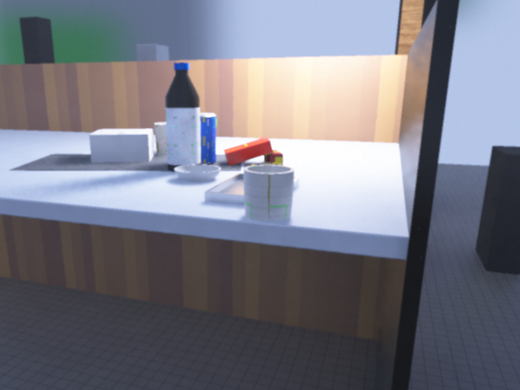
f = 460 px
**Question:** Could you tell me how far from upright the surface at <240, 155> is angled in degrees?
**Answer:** 0 deg

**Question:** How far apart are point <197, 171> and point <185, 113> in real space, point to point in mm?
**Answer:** 116 mm

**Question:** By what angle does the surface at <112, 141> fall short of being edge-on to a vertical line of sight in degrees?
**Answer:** 0 deg

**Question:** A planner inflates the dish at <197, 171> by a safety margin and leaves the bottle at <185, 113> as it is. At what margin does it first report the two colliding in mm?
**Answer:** 24 mm

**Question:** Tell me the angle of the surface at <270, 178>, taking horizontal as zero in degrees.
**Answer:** 90 deg

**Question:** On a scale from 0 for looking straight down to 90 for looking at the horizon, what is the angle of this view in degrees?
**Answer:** 77 deg

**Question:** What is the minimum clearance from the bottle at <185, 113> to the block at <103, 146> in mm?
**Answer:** 101 mm

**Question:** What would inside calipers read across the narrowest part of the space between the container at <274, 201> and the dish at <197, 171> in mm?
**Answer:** 199 mm

